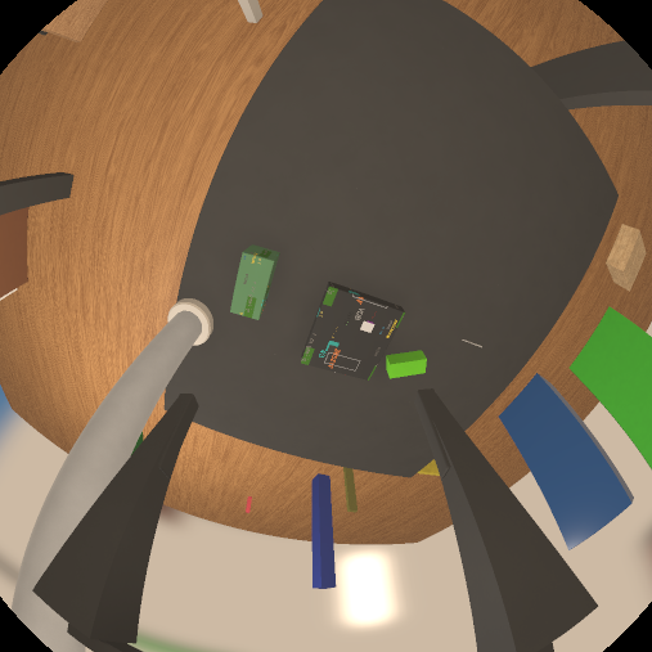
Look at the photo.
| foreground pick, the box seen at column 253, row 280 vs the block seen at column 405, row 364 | box |
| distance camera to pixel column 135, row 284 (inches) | 52.5 |
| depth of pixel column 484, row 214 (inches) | 14.4 |
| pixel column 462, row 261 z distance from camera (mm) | 409 |
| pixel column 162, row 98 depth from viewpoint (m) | 0.828 |
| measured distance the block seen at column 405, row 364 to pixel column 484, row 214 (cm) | 31.3 |
